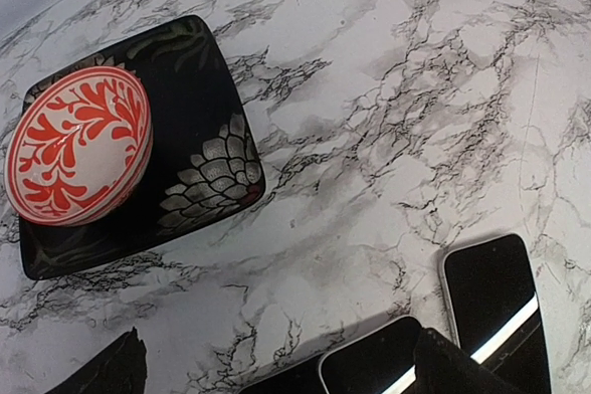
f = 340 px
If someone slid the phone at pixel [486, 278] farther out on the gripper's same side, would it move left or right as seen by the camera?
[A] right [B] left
A
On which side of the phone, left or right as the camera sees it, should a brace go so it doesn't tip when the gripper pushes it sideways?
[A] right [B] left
A
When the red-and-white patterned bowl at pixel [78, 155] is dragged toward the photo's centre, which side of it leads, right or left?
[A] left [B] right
B
